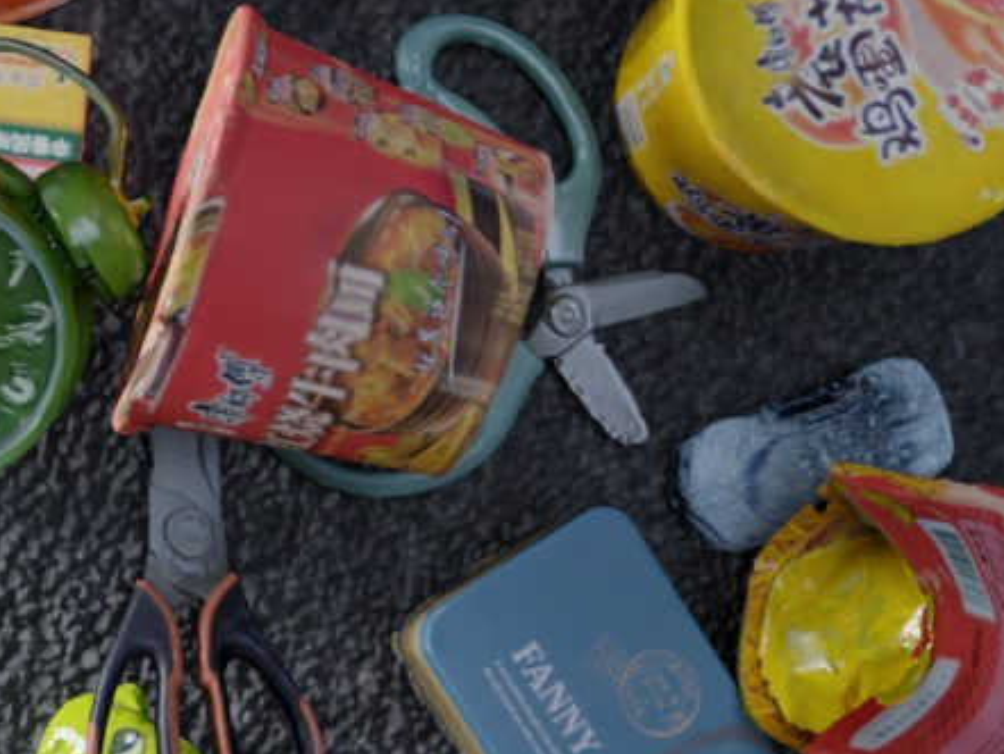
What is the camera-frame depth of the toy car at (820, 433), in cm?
74.7
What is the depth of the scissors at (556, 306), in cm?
73.7
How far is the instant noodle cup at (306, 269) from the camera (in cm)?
66.2
